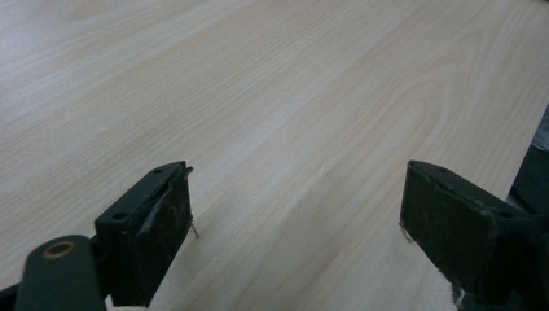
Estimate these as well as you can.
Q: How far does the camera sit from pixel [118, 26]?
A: Roughly 16.7 centimeters
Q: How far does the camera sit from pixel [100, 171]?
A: Roughly 12.0 centimeters
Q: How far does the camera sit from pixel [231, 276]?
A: Roughly 10.6 centimeters
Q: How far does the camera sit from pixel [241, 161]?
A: Roughly 13.2 centimeters
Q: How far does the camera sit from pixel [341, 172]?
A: Roughly 13.7 centimeters
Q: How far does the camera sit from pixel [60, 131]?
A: Roughly 12.7 centimeters
